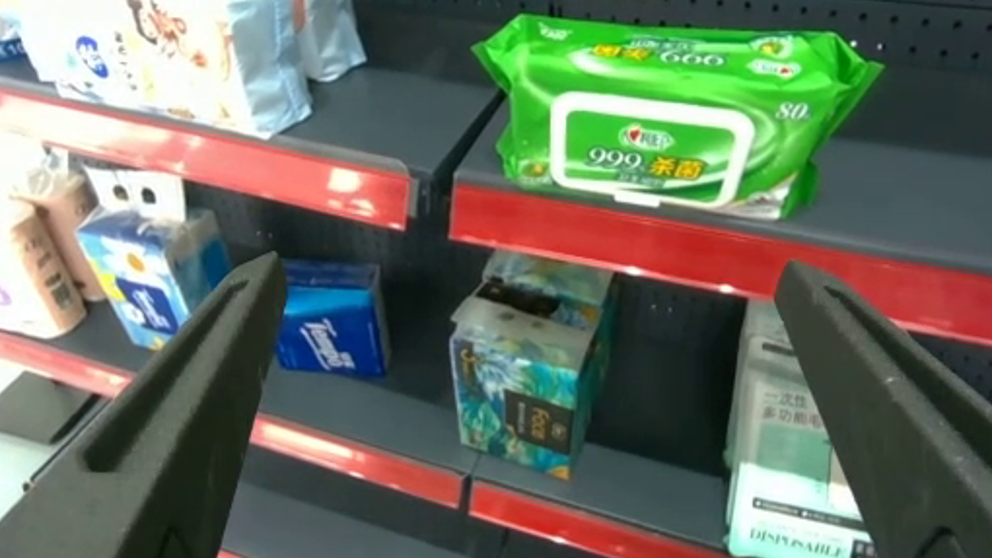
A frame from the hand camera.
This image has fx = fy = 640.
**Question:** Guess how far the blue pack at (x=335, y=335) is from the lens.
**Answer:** I'd estimate 85.8cm.

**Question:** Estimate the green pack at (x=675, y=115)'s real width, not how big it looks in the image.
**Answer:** About 10.6cm, judging by the image.

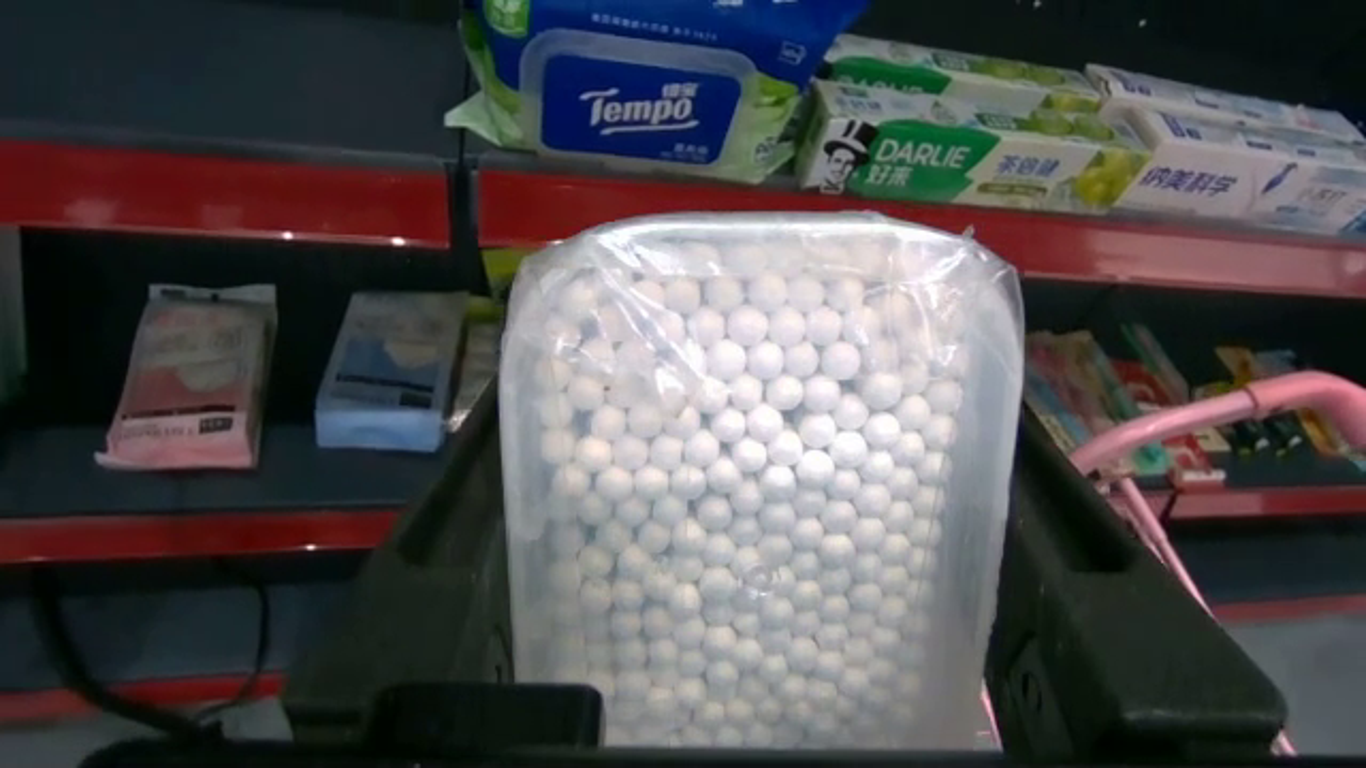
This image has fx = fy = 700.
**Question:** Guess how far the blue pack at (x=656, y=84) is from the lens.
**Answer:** I'd estimate 33.7cm.

